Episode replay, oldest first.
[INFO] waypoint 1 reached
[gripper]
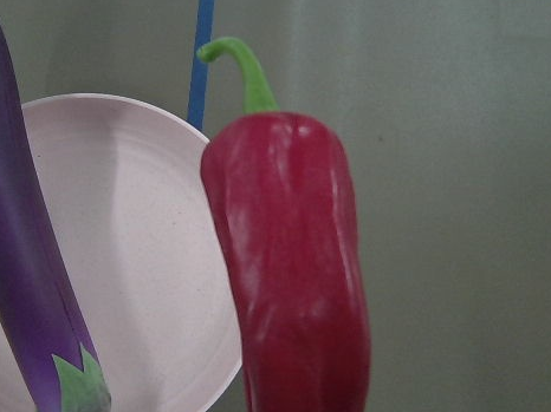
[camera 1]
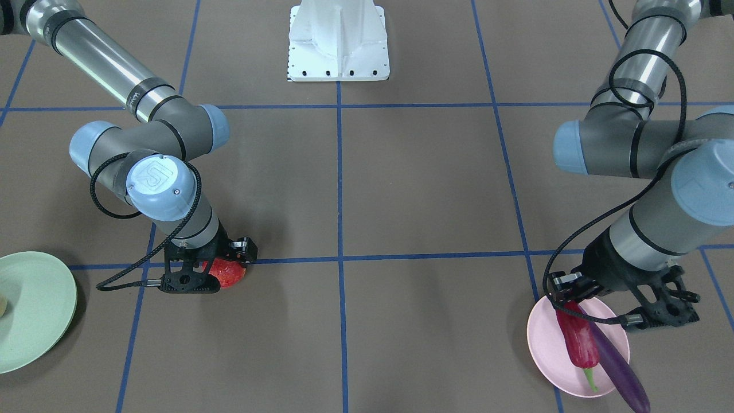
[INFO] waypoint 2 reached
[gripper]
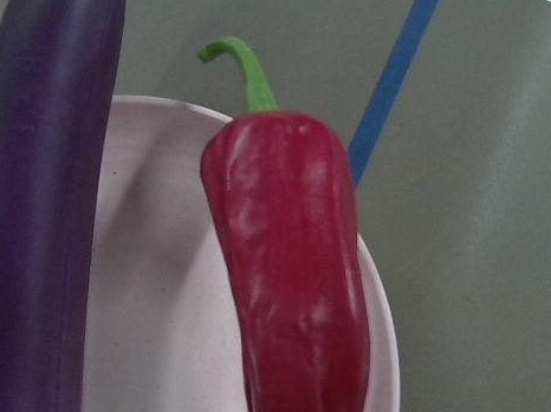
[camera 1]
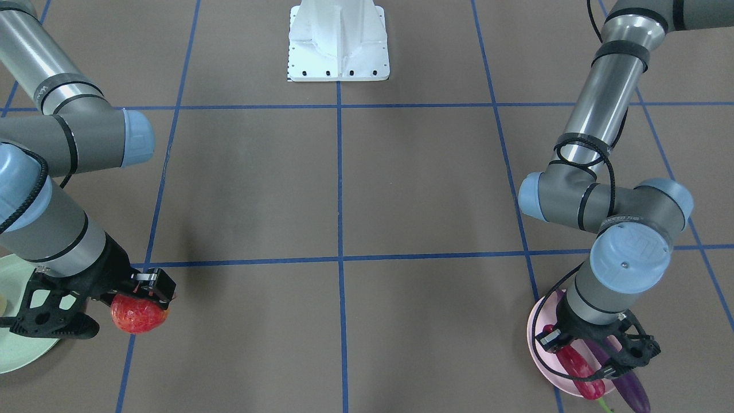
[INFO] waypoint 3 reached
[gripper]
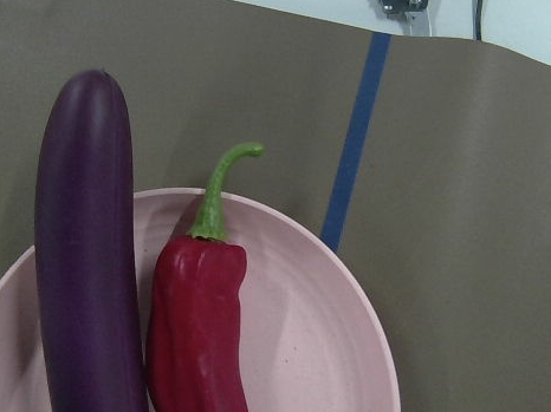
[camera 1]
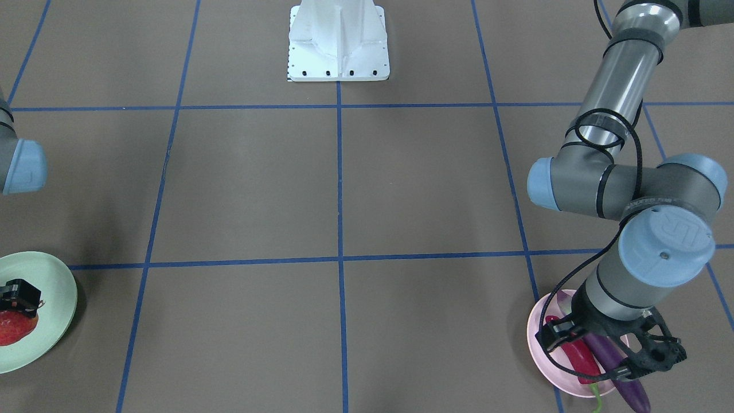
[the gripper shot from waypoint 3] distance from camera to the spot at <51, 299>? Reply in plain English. Depth: 223 mm.
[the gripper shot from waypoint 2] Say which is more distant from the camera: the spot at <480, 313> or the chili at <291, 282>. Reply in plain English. I think the spot at <480, 313>.
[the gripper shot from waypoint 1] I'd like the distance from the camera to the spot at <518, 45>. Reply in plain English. Roughly 377 mm.
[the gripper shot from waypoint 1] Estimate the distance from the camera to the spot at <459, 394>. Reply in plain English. About 347 mm from the camera.
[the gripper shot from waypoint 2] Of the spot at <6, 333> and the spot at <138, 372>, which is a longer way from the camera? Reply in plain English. The spot at <138, 372> is farther.
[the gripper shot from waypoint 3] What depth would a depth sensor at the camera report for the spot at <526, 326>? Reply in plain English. I'd estimate 273 mm.
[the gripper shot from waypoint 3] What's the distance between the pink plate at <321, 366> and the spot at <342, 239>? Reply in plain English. I'd say 64 mm.
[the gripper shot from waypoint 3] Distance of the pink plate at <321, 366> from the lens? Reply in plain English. Looks like 266 mm.
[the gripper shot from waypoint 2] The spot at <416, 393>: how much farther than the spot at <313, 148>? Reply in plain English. By about 93 mm.
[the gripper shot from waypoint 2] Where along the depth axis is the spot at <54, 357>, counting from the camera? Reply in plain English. The spot at <54, 357> sits about 165 mm away.
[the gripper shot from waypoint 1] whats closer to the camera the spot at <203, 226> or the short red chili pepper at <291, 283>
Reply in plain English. Closer: the short red chili pepper at <291, 283>
